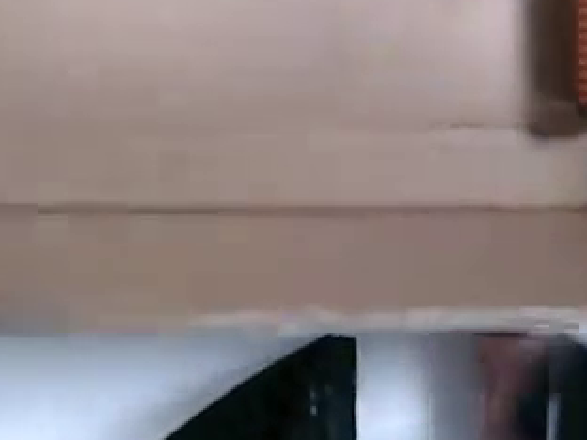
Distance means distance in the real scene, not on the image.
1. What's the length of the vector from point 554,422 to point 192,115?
2.5 inches
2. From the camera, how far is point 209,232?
4.1 inches
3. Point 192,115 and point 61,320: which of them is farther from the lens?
point 192,115
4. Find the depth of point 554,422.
4.4 inches
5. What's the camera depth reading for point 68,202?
4.6 inches
